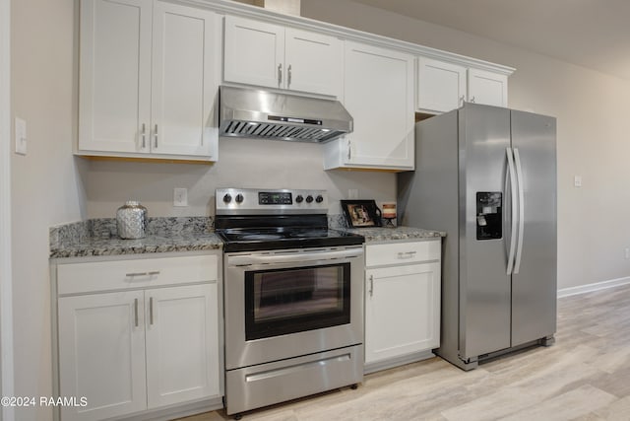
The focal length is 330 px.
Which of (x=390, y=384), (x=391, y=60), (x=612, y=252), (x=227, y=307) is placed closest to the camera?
(x=227, y=307)

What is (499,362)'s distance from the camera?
2.37 metres

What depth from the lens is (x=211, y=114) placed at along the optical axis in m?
2.02

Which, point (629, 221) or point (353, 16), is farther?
point (629, 221)

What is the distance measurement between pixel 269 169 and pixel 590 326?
10.6 ft

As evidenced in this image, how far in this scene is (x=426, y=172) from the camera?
255cm

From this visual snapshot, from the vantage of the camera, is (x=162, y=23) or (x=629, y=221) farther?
(x=629, y=221)

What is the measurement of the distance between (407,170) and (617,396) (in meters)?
1.90

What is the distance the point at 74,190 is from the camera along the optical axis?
1816mm

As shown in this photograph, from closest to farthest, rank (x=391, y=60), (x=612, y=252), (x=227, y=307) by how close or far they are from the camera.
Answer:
(x=227, y=307), (x=391, y=60), (x=612, y=252)

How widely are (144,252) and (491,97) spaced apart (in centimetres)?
298

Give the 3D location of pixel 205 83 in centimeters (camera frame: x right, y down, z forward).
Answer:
(-67, -77, 200)

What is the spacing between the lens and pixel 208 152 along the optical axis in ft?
6.64

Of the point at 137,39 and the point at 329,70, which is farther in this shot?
the point at 329,70

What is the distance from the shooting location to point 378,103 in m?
2.49

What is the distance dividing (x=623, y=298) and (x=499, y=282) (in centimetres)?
284

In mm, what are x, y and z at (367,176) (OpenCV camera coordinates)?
(455, -289, 2842)

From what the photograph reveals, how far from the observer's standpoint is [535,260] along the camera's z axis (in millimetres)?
2477

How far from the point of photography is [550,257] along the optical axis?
2547mm

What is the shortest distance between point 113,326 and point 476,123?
2.44 meters

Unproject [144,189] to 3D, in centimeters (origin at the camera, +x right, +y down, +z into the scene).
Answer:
(-112, -14, 215)

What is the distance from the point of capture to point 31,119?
1.32 meters

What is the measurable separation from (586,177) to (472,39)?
2341 millimetres
